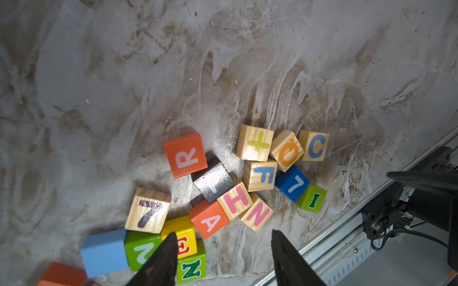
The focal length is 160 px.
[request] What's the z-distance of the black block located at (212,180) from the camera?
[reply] 0.147 meters
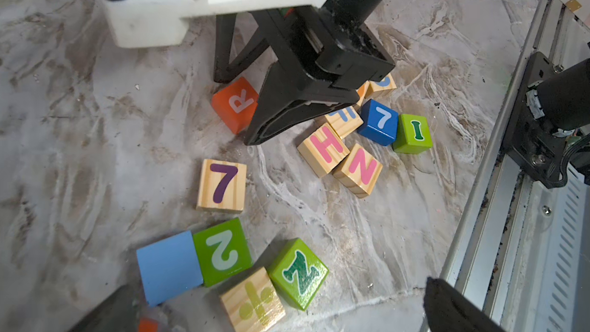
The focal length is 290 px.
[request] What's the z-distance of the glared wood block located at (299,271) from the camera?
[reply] 0.179 meters
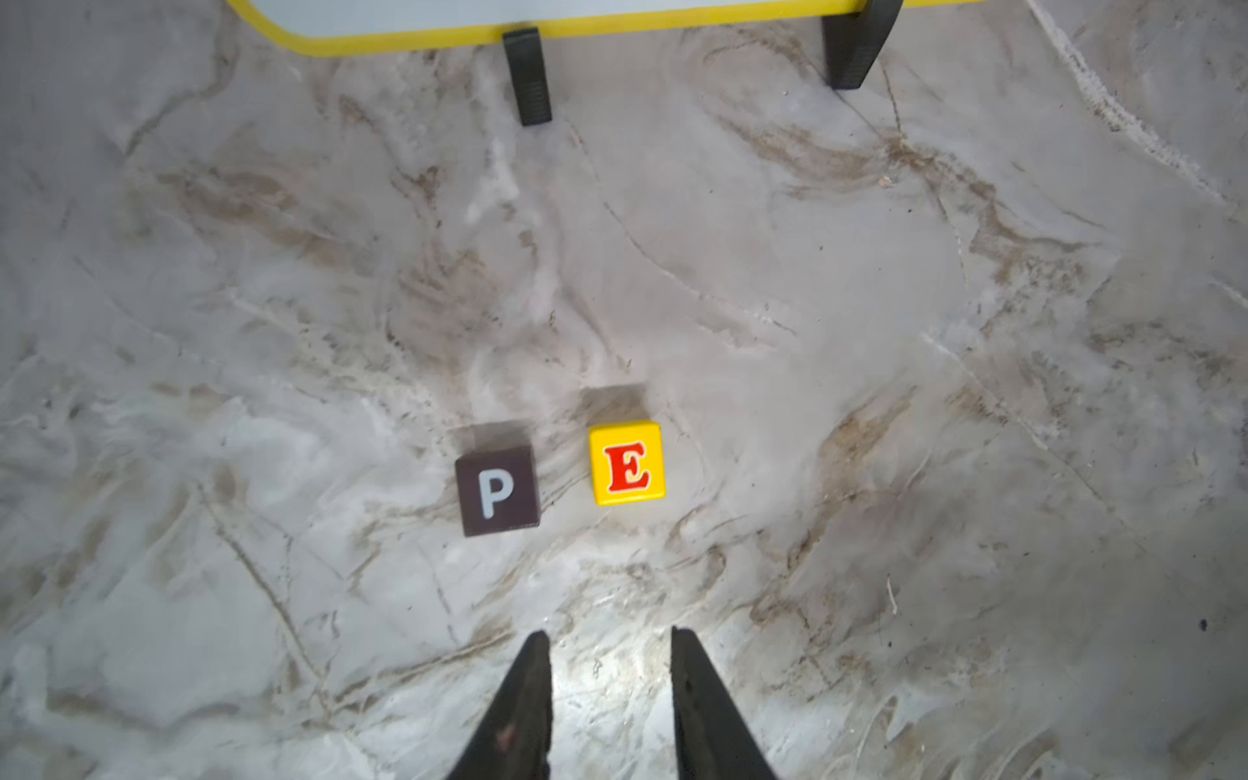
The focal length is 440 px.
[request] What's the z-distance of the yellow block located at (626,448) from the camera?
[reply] 0.174 meters
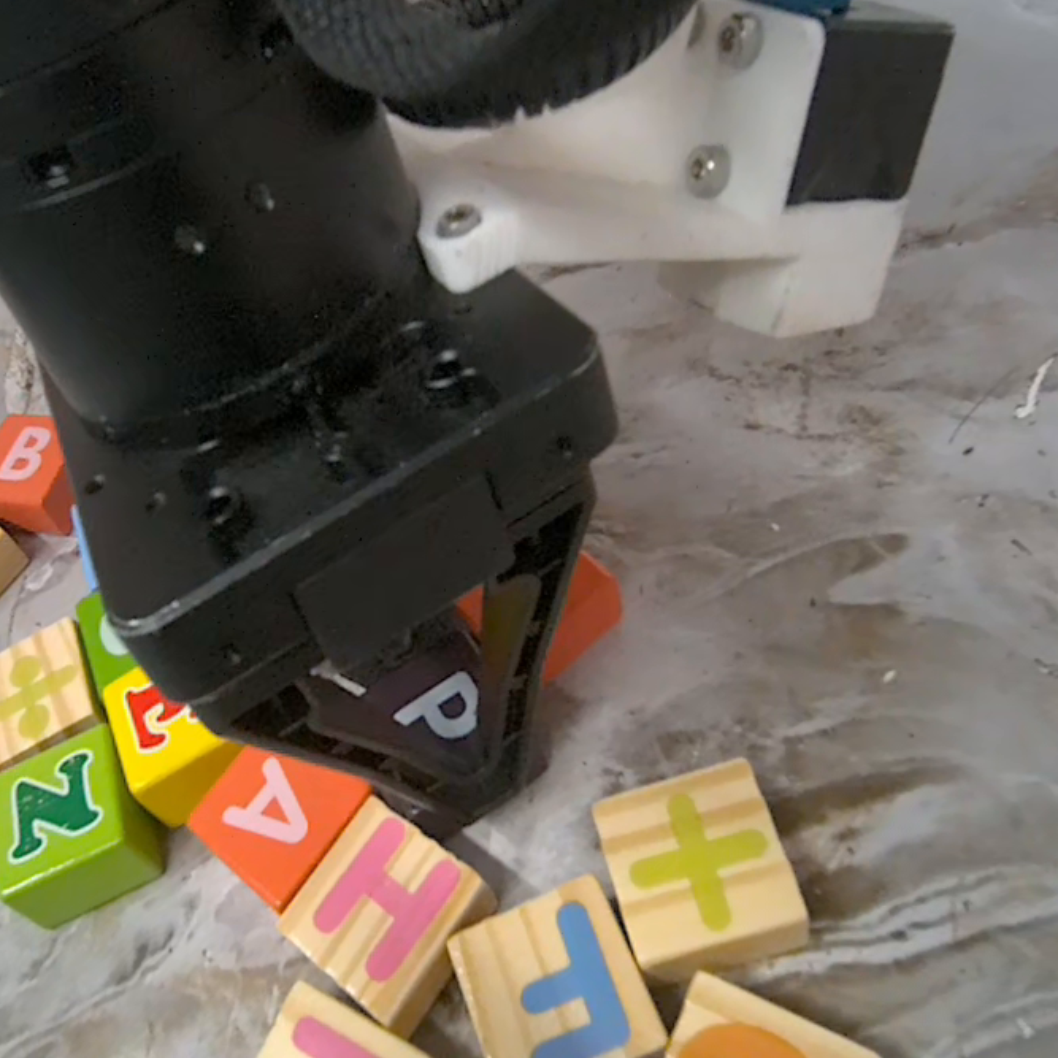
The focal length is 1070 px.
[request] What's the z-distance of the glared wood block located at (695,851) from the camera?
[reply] 0.188 meters
